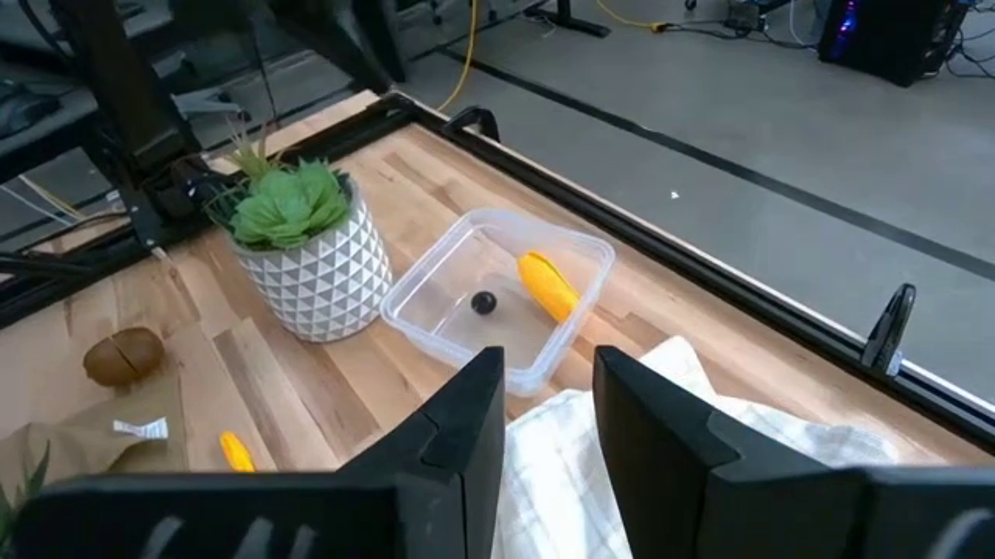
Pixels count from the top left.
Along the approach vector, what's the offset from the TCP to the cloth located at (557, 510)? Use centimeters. About 16.8 centimeters
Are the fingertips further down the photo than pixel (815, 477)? No
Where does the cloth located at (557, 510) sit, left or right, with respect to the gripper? Right
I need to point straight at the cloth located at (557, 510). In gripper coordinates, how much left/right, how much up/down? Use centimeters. 2.3 centimeters right, 21.0 centimeters down
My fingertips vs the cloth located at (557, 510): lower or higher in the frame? Higher
